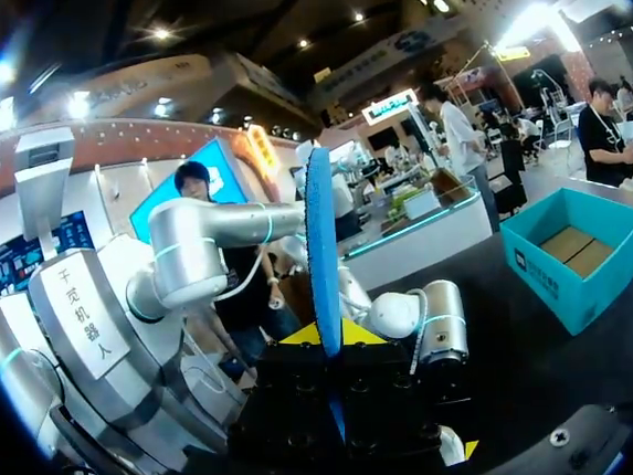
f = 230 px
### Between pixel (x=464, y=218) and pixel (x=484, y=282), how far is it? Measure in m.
0.72 m

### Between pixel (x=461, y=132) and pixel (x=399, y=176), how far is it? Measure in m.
1.51 m

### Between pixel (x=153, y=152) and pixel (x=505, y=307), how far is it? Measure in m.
3.68 m

